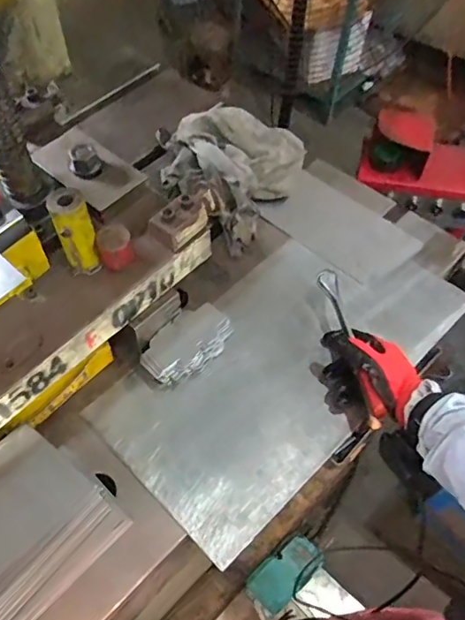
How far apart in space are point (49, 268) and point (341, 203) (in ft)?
1.590

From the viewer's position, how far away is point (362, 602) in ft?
4.397

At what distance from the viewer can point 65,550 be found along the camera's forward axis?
0.550 meters

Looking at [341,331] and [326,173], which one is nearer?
[341,331]

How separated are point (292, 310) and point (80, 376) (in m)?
0.302

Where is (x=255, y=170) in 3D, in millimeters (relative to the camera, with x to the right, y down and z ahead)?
(36, -231, 890)

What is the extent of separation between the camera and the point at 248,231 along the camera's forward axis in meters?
0.841

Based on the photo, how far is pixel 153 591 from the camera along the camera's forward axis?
1184 mm

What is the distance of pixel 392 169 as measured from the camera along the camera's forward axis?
1.308 m

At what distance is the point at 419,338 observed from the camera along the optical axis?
757 mm

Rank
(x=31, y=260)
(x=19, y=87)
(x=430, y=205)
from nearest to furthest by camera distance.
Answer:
1. (x=31, y=260)
2. (x=19, y=87)
3. (x=430, y=205)

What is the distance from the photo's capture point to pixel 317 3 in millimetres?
2329

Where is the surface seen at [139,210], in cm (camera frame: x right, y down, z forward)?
(-12.0, -12.6, 67.0)

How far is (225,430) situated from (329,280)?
251mm

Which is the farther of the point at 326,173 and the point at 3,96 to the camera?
the point at 326,173

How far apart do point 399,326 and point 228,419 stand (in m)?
0.285

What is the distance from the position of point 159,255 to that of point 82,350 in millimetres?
148

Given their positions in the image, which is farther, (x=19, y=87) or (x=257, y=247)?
(x=19, y=87)

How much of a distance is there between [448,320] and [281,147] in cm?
38.2

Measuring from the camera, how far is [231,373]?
0.699 m

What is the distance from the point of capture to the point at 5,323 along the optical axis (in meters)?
0.573

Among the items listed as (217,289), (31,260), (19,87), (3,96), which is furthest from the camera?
(19,87)

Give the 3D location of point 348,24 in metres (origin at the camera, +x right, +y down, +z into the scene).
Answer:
(0.491, -1.224, 2.382)
